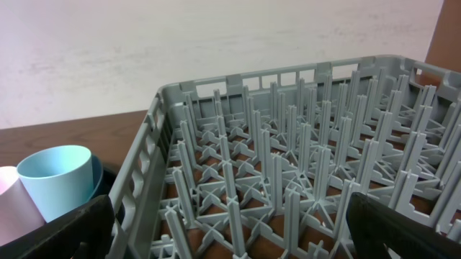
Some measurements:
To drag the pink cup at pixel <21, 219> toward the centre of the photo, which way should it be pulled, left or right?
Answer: right
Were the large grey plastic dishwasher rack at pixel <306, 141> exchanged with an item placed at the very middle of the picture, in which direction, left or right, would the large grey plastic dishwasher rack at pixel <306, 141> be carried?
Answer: left
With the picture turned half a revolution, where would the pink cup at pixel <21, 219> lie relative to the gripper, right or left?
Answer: right
